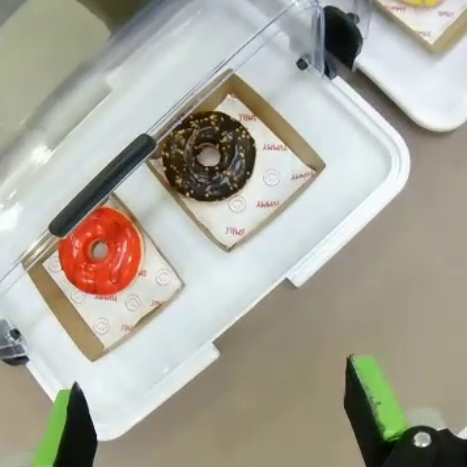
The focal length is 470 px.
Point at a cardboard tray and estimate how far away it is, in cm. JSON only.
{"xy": [234, 85], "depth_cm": 47.3}
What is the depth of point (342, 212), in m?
0.45
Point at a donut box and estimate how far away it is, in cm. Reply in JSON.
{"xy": [287, 164], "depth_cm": 46.5}
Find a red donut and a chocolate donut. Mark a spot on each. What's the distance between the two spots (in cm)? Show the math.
Red donut: at (101, 253), depth ≈ 49.6 cm
Chocolate donut: at (208, 128), depth ≈ 46.4 cm
Offset across the image ≈ 16.7 cm
Depth offset = 49.6 - 46.4 = 3.2 cm
Distance = √(offset across the image² + depth offset²) = √(16.7² + 3.2²) = 17.0 cm
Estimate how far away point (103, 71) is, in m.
0.46
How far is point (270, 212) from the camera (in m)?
0.47
